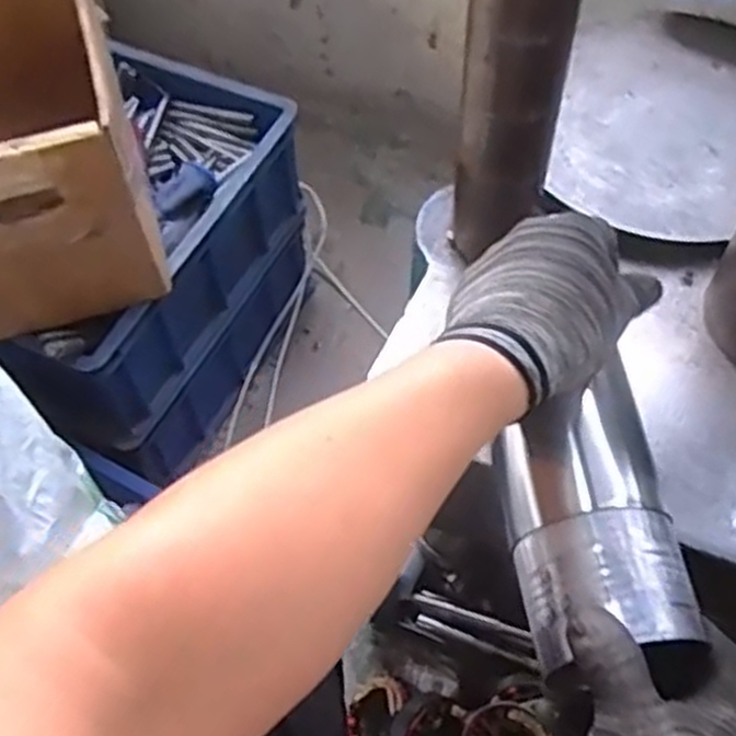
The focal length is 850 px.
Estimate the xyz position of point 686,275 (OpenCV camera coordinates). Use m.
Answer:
(0.239, -0.065, 0.640)

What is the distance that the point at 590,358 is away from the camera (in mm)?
456

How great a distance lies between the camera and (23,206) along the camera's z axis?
28.32 inches

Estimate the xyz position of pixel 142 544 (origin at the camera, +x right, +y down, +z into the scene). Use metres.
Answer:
(-0.076, 0.062, 0.290)

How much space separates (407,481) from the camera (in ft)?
1.205

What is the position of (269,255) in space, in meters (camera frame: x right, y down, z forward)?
(-0.116, -0.128, 1.056)

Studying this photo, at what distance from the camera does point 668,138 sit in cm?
69.9

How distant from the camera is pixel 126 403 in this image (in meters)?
0.879

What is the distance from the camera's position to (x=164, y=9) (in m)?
1.437

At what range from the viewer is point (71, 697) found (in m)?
0.255

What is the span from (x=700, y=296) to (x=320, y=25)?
2.921 ft

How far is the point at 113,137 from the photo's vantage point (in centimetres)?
70.5

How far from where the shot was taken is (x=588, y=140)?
27.07 inches

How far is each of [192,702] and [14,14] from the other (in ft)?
2.687
